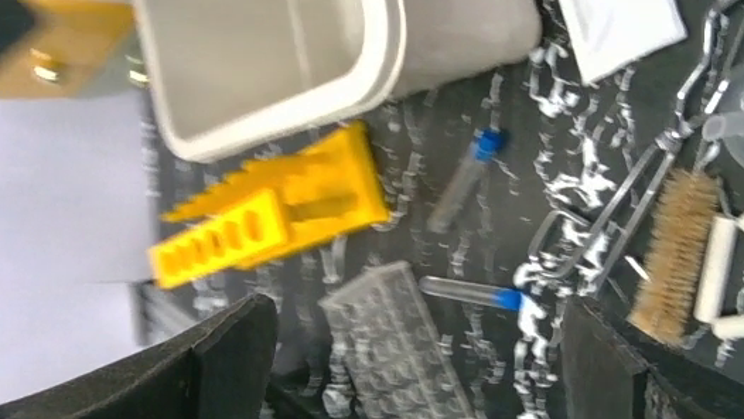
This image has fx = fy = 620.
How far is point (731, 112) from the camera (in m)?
0.289
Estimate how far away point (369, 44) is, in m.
0.236
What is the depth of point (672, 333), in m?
0.309
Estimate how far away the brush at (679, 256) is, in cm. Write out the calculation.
Actual span ≈ 2.6 cm
Endpoints: (650, 249), (702, 262)
Span in the image = √((702 - 650)² + (262 - 249)²) = 54 px
Depth = focal length × actual span / span in the image = 620 × 2.6 / 54 = 29.9 cm
